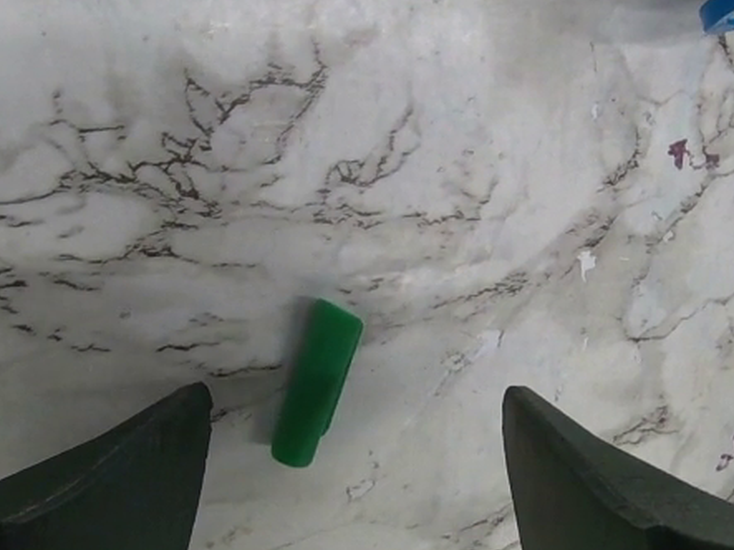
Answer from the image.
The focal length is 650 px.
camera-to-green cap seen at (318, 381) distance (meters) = 0.155
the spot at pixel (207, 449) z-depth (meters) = 0.154
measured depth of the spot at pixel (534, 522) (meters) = 0.115
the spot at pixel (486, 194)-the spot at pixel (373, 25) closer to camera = spot at pixel (373, 25)
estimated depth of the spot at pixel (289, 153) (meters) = 0.147
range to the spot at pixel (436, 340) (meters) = 0.178
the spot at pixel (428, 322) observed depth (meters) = 0.175
